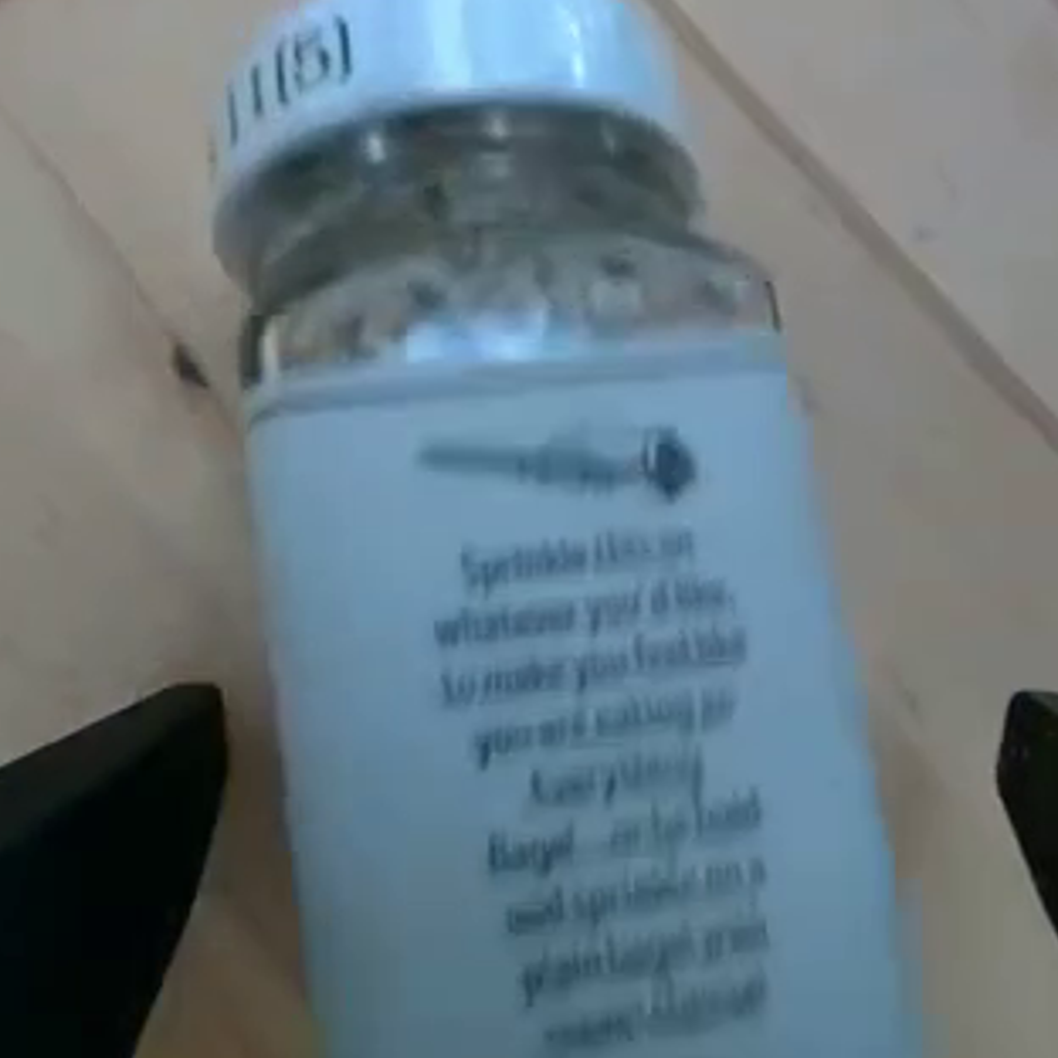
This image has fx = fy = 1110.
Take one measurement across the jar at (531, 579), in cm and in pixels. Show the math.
True size ≈ 4.1 cm
Edge pixels: (270, 626), (817, 528)
Size in the image = √((817 − 270)² + (626 − 528)²) = 556 px
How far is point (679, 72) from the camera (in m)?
0.138
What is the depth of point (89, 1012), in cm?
8.1
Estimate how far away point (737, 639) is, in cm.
7.7
